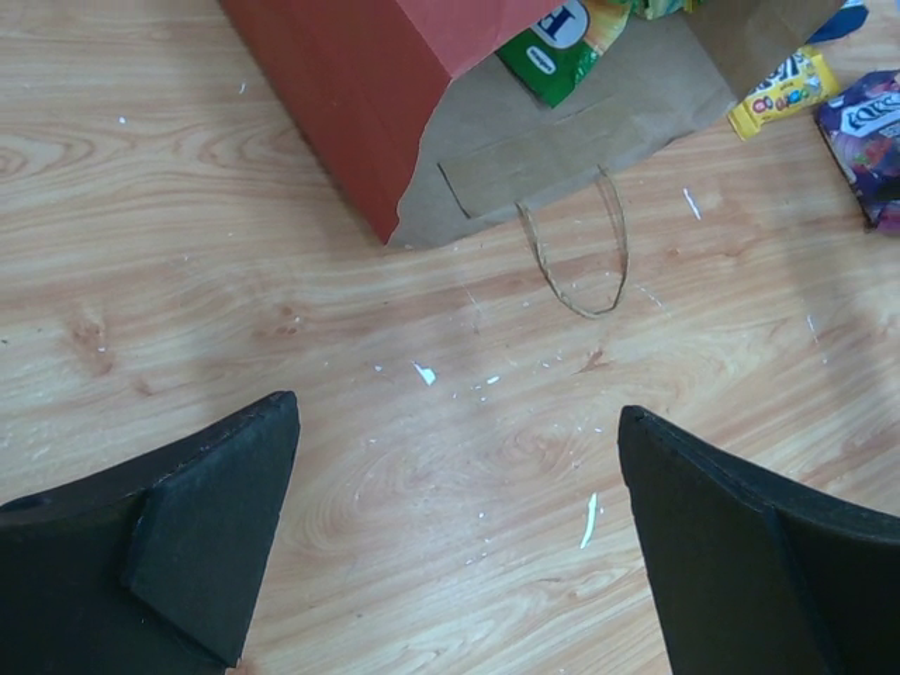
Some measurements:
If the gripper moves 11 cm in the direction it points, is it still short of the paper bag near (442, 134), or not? Yep
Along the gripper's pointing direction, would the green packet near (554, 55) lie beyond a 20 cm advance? Yep
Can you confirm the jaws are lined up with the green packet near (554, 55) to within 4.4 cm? Nope
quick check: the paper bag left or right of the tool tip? Left
